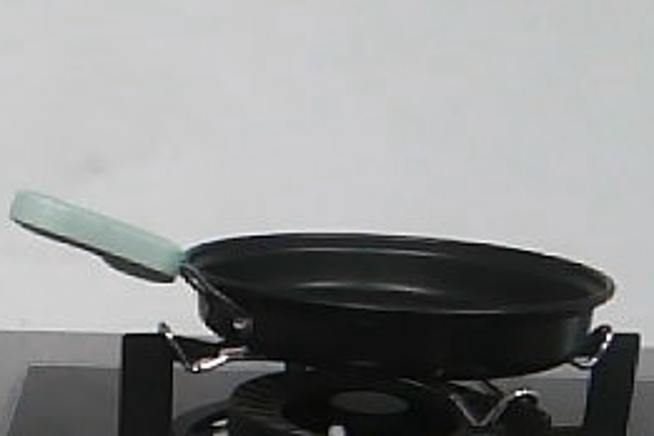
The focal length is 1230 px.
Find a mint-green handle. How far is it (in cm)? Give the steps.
Pixel: (98, 231)
Endpoints: (14, 203), (181, 270)
Size in the image = √((181 - 14)² + (270 - 203)²) = 180 px
Real size ≈ 6.0 cm
Distance = focal length · real size / size in the image = 1230 · 6.0 / 180 = 41.0 cm
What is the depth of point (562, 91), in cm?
72.3
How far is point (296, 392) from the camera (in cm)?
46.5
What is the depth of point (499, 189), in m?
0.737
